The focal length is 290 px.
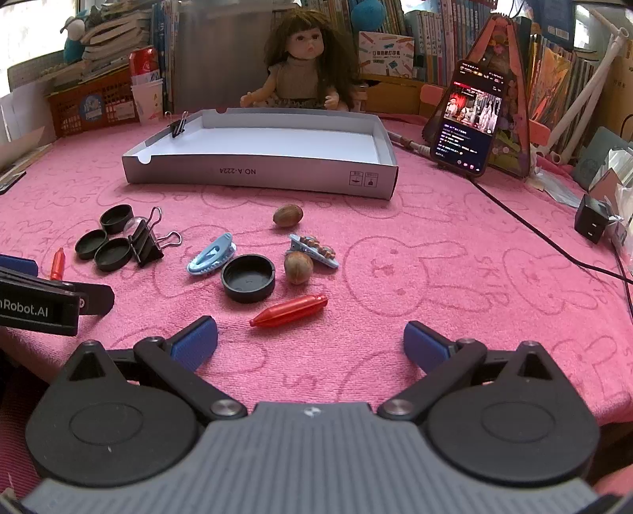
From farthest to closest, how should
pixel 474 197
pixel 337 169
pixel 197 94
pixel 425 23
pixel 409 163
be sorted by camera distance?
pixel 197 94, pixel 425 23, pixel 409 163, pixel 474 197, pixel 337 169

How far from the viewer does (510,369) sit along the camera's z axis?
65 millimetres

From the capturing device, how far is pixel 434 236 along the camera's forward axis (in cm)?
23.3

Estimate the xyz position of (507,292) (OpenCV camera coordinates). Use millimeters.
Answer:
(143, 30, 182)

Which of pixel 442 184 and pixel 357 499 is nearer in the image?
pixel 357 499

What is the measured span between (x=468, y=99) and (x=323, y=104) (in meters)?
0.26

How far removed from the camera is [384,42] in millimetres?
477

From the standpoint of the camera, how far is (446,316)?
6.56 inches

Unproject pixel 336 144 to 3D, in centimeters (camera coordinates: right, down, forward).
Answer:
(3.1, -14.9, 38.8)

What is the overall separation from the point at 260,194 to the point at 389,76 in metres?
0.45

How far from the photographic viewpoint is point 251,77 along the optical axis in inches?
21.38

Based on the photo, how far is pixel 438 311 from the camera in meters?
0.17

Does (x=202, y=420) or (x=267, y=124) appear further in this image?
(x=267, y=124)

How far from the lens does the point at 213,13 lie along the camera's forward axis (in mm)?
460

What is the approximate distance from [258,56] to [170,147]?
32.0cm

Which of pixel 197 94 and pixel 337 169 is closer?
pixel 337 169

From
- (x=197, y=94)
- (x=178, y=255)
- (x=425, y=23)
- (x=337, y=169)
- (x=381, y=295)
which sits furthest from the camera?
(x=197, y=94)

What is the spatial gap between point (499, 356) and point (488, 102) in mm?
373

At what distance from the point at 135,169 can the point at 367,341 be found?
0.970ft

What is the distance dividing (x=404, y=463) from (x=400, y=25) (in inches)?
28.40

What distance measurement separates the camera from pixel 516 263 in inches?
8.22

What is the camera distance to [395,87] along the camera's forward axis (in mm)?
526

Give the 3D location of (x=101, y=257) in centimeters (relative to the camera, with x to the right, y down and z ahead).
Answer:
(-16.8, 0.4, 19.0)
